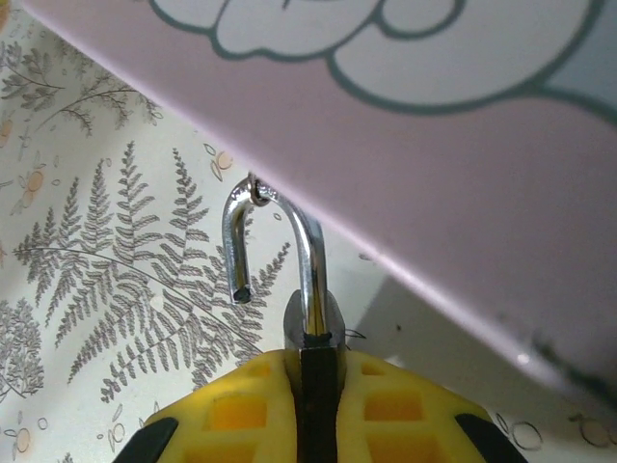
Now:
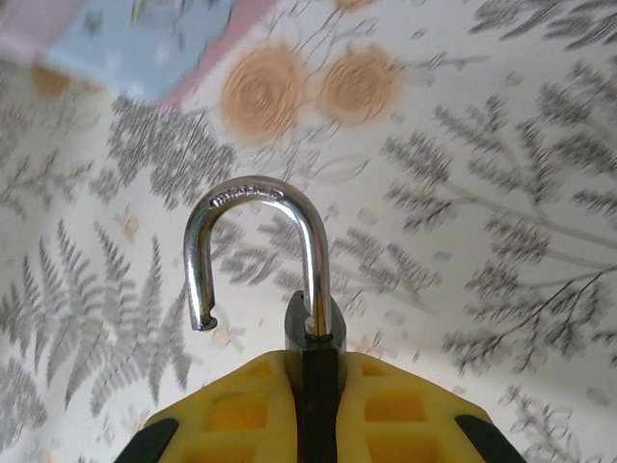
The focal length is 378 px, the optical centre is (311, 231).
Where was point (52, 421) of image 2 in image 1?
[48, 392]
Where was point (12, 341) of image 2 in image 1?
[30, 278]
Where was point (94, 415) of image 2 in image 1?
[106, 398]
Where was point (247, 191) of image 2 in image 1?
moved
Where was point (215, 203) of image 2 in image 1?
moved
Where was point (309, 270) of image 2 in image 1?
moved
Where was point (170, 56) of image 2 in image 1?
out of view
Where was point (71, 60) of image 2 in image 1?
out of view
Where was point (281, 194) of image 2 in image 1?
moved
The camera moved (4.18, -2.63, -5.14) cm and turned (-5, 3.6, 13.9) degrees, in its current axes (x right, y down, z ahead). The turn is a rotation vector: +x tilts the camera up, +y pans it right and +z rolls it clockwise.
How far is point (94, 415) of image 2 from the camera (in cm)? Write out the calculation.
Same point in image 1: (106, 398)
Lens distortion: small
With the camera's turn undone = (106, 398) rotated by (5, -3.6, -13.9) degrees = (126, 411)
Parallax in x = 126 - 94 = 32 px
Pixels from centre = 126 - 311 = -185 px
Depth = (focal length * move right - pixels from centre * move ahead) / parallax = (378 * 4.18 - (-185) * (-5.14)) / 32 = (1580.04 - 950.9) / 32 = 629.14 / 32 = 19.7 cm
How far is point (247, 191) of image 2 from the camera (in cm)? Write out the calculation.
Same point in image 1: it moved, so can't triangulate
Estimated depth ~ 8.0 cm
